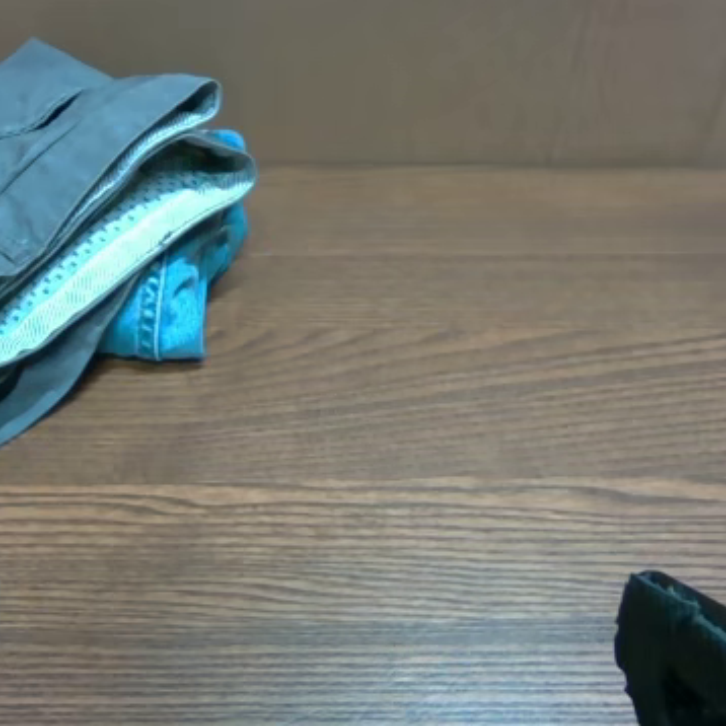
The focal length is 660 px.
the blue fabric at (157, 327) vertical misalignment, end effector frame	down by 7.0 cm
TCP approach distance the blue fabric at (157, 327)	26.3 cm
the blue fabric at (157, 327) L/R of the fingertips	left
